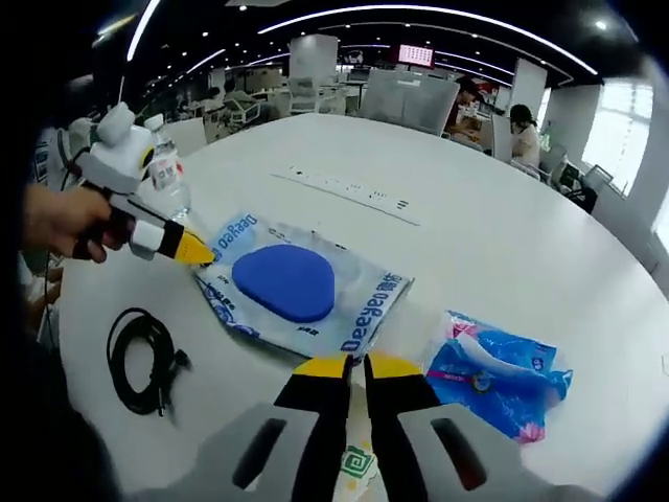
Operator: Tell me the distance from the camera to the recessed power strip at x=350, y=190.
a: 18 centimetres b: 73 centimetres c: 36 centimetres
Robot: c
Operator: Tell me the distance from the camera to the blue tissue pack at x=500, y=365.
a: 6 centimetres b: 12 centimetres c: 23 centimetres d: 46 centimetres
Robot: b
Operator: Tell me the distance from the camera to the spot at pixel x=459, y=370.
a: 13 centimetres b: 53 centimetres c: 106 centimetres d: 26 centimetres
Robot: a
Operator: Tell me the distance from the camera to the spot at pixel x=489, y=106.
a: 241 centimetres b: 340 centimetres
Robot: b
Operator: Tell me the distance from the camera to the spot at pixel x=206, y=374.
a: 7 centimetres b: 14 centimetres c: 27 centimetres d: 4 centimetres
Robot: b
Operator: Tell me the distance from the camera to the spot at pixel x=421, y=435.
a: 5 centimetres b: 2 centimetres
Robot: a
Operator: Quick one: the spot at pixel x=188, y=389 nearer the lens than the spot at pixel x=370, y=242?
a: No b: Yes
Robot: b
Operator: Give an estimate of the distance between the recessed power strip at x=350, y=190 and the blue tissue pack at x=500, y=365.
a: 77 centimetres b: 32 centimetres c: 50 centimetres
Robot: b
